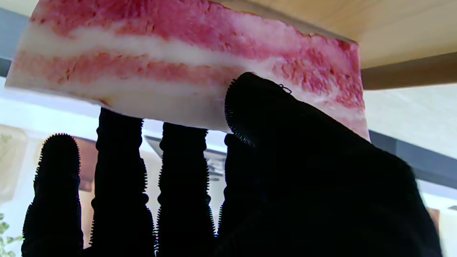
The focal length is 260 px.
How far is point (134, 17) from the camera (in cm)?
10.3
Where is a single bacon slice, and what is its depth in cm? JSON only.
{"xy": [180, 50], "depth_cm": 10.3}
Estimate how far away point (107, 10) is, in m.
0.10
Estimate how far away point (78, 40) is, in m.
0.10
